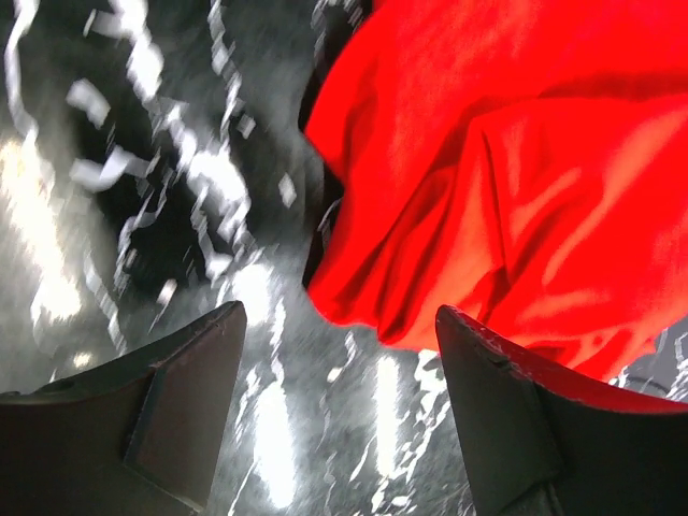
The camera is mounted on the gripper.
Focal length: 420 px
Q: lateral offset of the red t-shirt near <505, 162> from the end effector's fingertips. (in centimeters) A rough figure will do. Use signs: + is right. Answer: +6
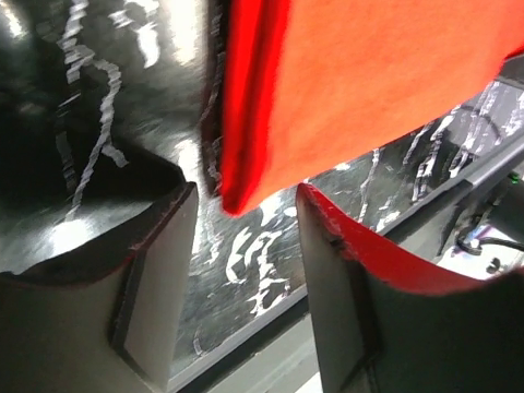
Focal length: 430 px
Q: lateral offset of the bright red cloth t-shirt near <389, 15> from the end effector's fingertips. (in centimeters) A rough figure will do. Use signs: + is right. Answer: +6
